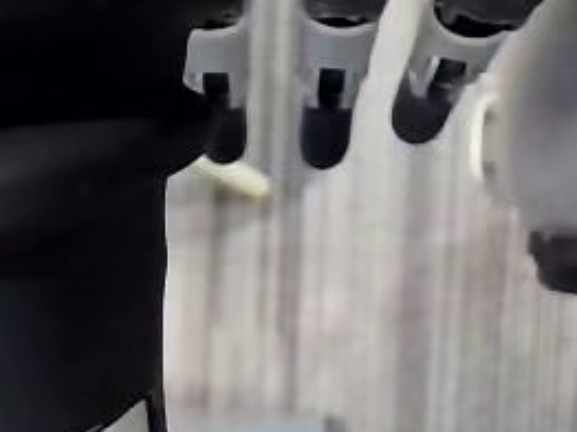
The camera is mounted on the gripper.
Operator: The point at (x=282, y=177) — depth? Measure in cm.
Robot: 66
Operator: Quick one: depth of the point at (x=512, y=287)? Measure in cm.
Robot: 55
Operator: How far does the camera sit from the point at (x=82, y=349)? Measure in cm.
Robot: 7
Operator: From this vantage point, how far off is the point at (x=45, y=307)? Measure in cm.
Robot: 6
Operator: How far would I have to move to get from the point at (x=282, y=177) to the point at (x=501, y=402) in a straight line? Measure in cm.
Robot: 29
